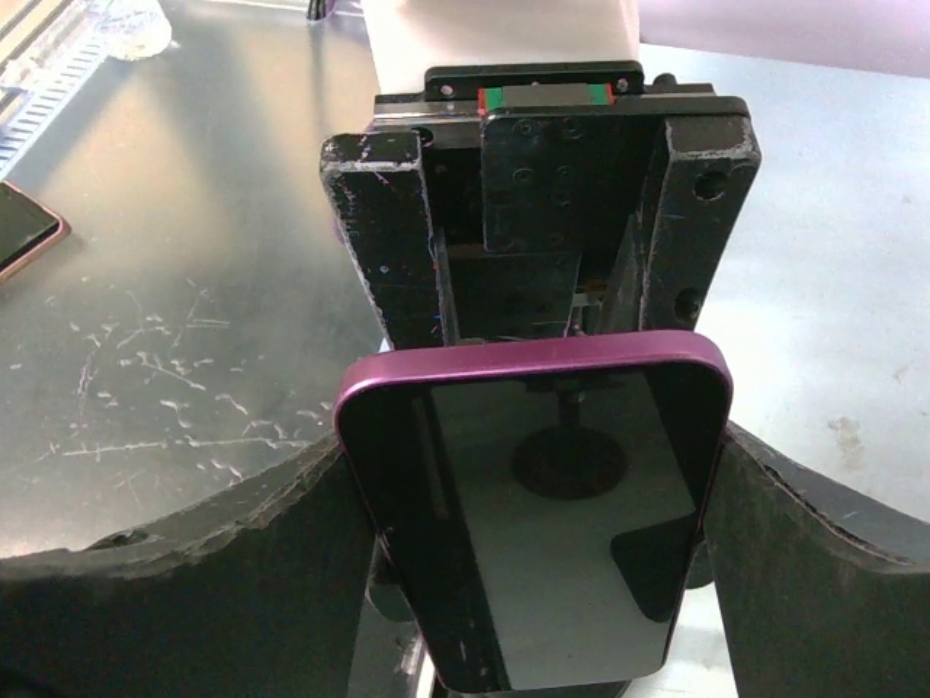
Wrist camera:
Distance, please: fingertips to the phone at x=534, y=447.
~1.4 inches
